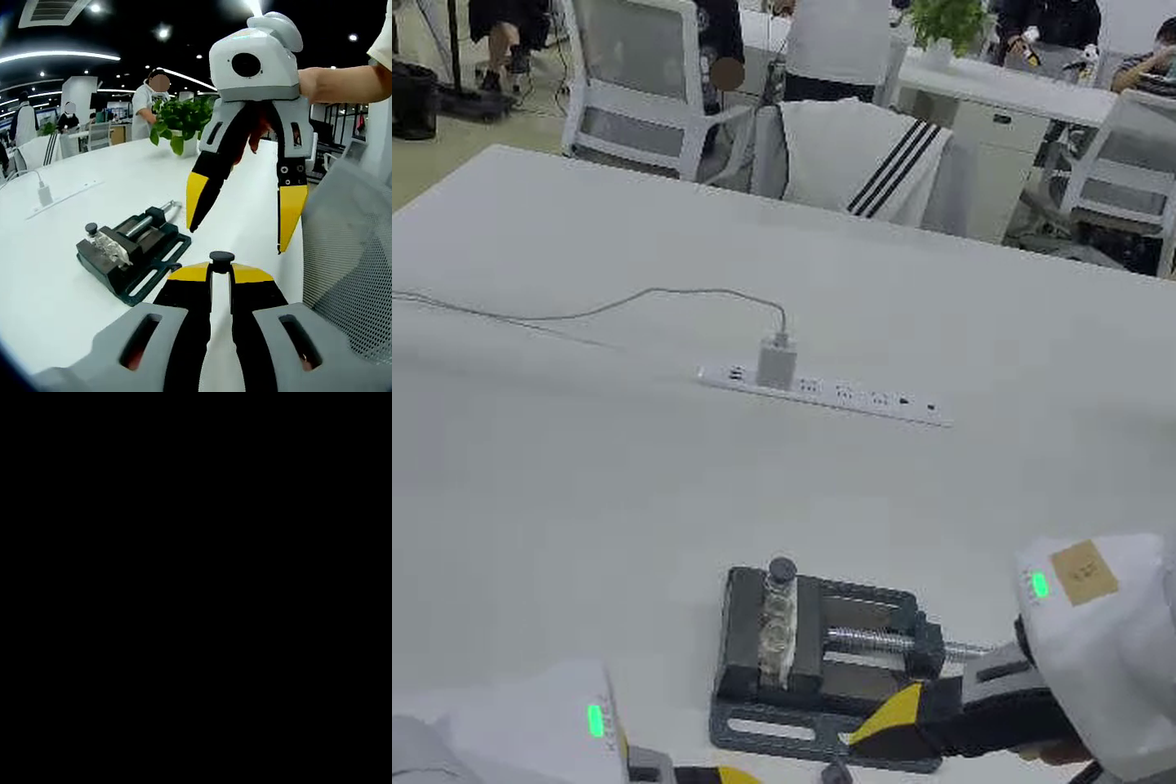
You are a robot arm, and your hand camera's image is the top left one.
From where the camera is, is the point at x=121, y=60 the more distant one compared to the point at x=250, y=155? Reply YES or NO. YES
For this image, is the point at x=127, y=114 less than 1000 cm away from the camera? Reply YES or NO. YES
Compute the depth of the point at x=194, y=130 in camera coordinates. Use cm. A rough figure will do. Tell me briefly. The estimated depth of the point at x=194, y=130 from the camera is 73 cm.
